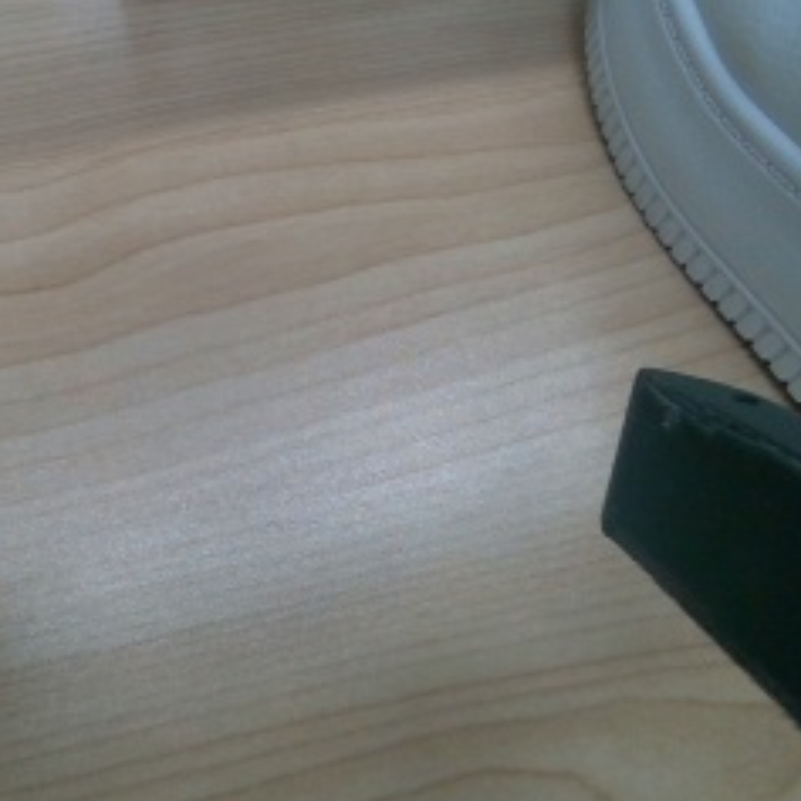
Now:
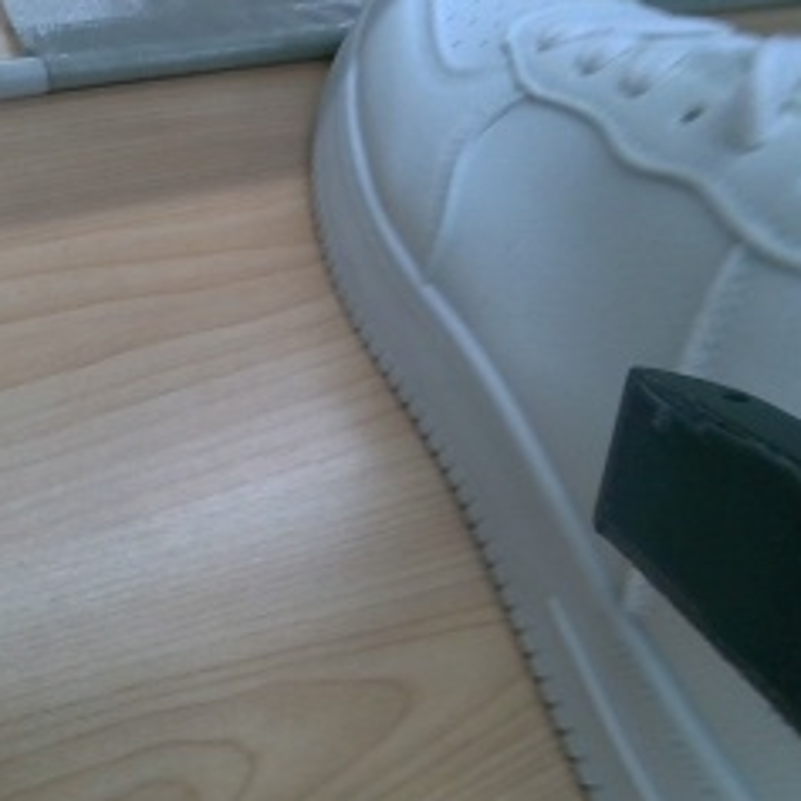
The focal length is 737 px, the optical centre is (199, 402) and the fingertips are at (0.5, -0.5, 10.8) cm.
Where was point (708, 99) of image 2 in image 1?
out of view
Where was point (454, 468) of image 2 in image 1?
out of view
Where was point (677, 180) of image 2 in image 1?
out of view
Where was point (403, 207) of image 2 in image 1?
[783, 85]
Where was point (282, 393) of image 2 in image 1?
[581, 322]
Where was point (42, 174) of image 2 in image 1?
[254, 58]
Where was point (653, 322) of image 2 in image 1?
out of view
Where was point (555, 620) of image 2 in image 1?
out of view
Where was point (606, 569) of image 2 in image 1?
out of view
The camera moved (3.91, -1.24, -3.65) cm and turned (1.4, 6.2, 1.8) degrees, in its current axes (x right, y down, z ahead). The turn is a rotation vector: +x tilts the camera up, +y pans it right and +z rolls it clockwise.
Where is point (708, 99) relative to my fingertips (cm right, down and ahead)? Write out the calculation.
Match in image 1: out of view, so can't triangulate
Depth by eye ≈ 13.0 cm
Right of the camera = (x - centre x) · depth / focal length = (708 - 199) · 13.0 / 737 = 9.0 cm
Down from the camera = (y - centre y) · depth / focal length = (99 - 402) · 13.0 / 737 = -5.3 cm
From the fingertips = (right, down, depth) - fingertips = (9.0, -5.3, 13.0) - (0.5, -0.5, 10.8) = (8.5, -4.8, 2.2) cm
Between the fingers? no
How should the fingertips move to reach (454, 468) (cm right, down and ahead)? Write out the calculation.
Match in image 1: out of view, so can't triangulate
Depth by eye ≈ 18.0 cm
Right of the camera = (x - centre x) · depth / focal length = (454 - 199) · 18.0 / 737 = 6.2 cm
Down from the camera = (y - centre y) · depth / focal length = (468 - 402) · 18.0 / 737 = 1.6 cm
From the fingertips = (right, down, depth) - fingertips = (6.2, 1.6, 18.0) - (0.5, -0.5, 10.8) = (5.7, 2.1, 7.2) cm
Between the fingers? no
